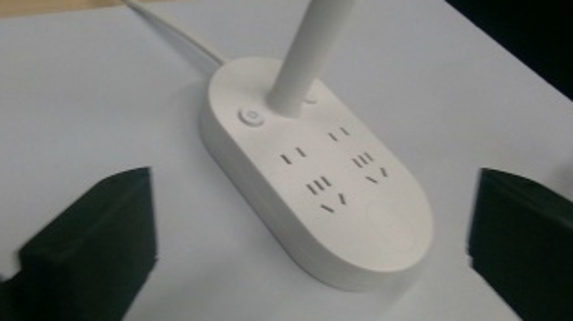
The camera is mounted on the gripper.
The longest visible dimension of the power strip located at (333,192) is 17 centimetres.
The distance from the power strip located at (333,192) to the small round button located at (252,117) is 7 centimetres.
